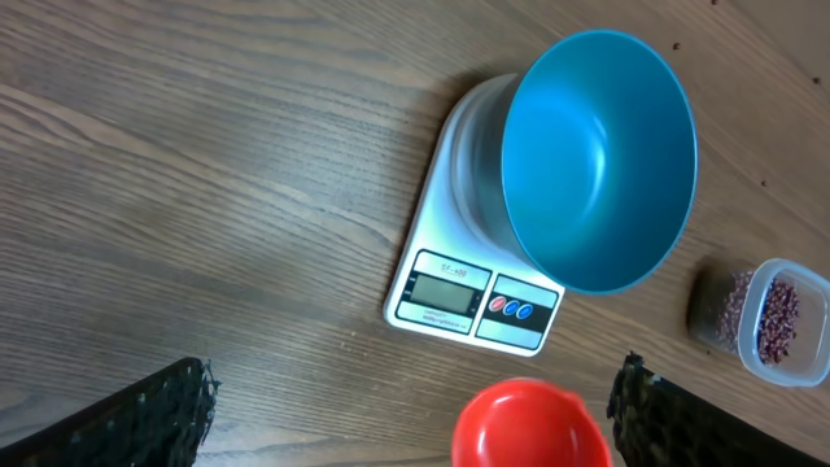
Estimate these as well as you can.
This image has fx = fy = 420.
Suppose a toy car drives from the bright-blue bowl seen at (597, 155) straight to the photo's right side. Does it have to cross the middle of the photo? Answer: No
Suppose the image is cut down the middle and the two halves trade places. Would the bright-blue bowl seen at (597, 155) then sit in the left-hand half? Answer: Yes
